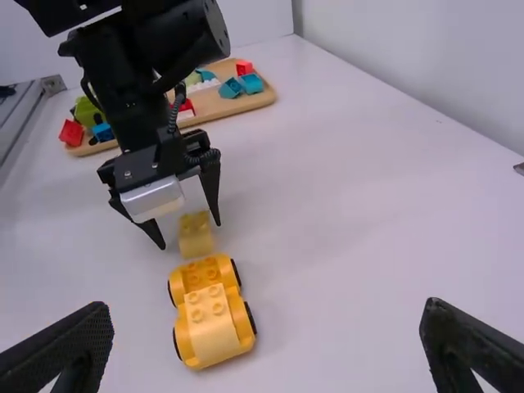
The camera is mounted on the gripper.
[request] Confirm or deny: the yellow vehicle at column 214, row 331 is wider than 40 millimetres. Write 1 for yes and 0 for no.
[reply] 1
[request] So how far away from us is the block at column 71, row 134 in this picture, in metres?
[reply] about 0.537 metres
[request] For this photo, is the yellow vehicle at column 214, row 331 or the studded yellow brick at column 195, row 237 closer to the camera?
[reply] the yellow vehicle
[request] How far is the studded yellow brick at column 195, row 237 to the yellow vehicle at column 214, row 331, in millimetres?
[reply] about 122 millimetres
